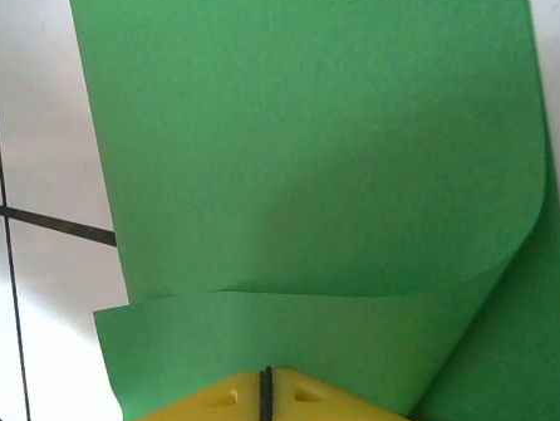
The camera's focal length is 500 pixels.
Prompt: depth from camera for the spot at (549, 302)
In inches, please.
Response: 2.4 inches

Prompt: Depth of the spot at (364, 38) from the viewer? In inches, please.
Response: 2.9 inches

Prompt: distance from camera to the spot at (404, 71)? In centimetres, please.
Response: 7.1 centimetres

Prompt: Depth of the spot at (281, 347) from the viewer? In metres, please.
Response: 0.092 metres

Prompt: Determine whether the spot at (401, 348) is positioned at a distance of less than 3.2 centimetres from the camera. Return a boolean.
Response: false

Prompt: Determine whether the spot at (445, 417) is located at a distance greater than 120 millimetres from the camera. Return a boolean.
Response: false

